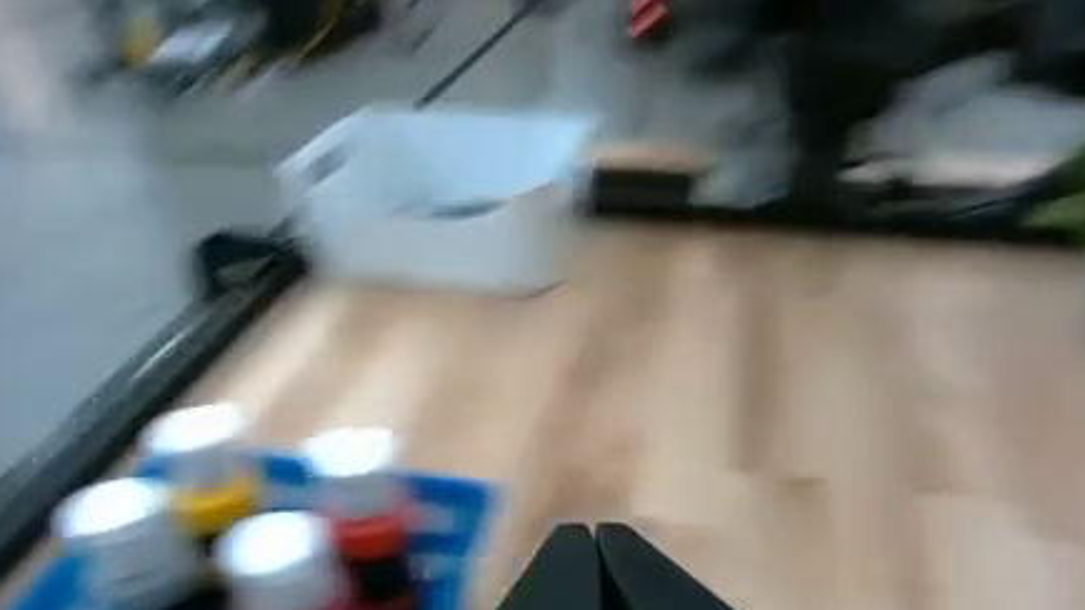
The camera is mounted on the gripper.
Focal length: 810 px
1. I'm wondering whether the white bin @ x=431, y=191 is less wide than 0.3 meters.
a) No
b) Yes
b
2. What's the depth of the white bin @ x=431, y=191 in this frame?
a) 0.670 meters
b) 1.048 meters
a
